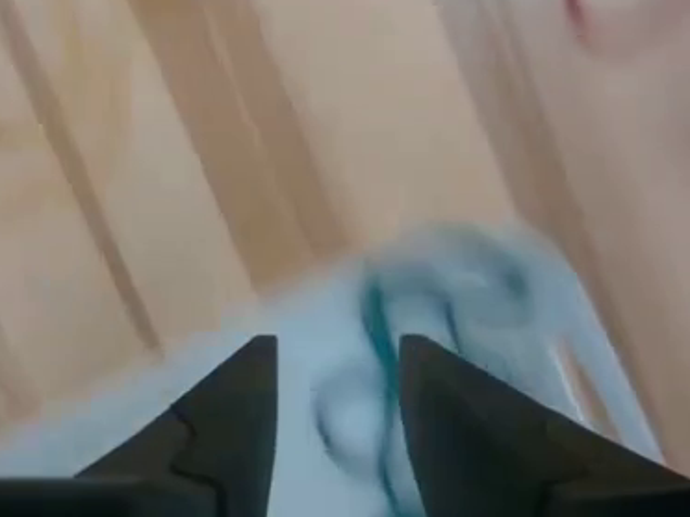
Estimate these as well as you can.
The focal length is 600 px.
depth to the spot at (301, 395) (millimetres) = 210
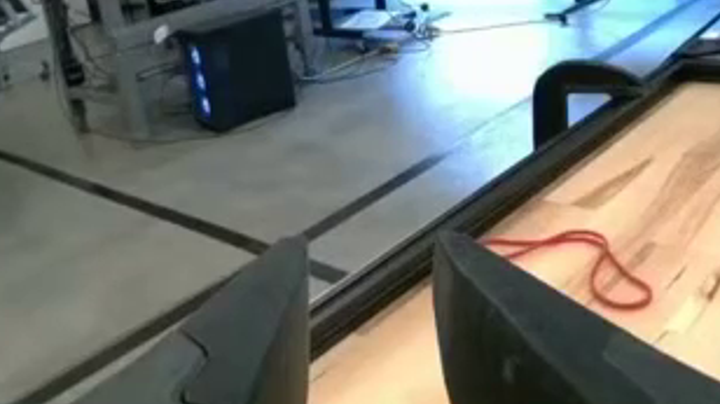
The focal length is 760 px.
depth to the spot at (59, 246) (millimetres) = 2738
